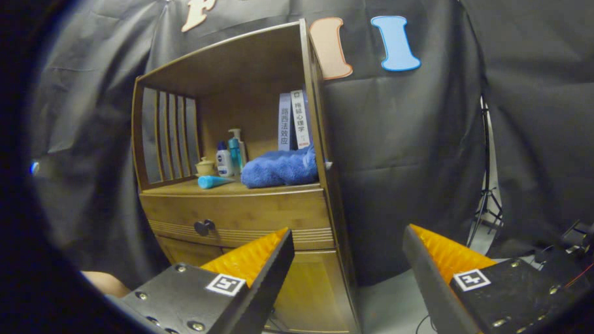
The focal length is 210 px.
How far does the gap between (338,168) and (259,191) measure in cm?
40.1

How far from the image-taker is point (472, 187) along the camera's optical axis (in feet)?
2.314

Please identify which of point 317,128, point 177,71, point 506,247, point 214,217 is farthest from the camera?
point 506,247

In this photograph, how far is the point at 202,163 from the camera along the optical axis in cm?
76.6

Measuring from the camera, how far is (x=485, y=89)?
1.939 ft

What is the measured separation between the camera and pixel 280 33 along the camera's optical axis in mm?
403

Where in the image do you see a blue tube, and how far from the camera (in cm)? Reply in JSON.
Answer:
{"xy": [211, 182], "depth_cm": 50.0}

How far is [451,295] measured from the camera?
5.5 cm

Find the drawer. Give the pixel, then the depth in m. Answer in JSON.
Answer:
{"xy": [240, 220], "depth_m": 0.427}

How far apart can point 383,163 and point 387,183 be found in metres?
0.088

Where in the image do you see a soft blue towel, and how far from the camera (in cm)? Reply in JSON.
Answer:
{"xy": [281, 168], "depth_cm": 40.1}

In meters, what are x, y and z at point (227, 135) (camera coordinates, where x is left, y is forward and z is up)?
(0.290, 0.835, 0.137)

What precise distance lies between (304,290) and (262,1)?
1.258 meters

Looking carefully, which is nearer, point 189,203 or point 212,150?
point 189,203

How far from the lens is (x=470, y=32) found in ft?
1.745

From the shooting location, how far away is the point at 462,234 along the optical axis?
77.3 cm

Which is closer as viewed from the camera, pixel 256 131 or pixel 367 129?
pixel 367 129

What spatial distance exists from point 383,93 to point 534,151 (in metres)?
0.701

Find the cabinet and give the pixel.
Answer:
[240,180]

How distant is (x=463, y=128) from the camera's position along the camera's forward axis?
641mm

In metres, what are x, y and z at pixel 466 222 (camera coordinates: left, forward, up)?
(-0.784, 0.758, -0.338)
